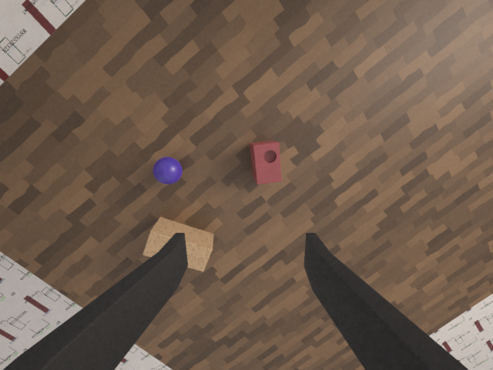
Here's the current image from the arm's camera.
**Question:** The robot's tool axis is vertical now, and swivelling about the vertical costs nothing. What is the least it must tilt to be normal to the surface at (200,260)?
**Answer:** 0 degrees

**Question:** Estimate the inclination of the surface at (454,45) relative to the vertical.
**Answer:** 90 degrees

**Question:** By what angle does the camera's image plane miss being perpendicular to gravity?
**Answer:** 17 degrees

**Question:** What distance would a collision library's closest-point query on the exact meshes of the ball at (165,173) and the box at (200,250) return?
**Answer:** 0.07 m

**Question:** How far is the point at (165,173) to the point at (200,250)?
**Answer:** 0.13 m

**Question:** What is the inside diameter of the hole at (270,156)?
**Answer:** 0.02 m

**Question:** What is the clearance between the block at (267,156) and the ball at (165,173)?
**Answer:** 0.11 m

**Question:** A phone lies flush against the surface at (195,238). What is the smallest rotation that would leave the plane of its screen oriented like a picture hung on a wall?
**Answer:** 0 degrees

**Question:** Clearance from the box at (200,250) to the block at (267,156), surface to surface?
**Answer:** 0.13 m

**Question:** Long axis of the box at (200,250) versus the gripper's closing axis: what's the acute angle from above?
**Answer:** 24 degrees

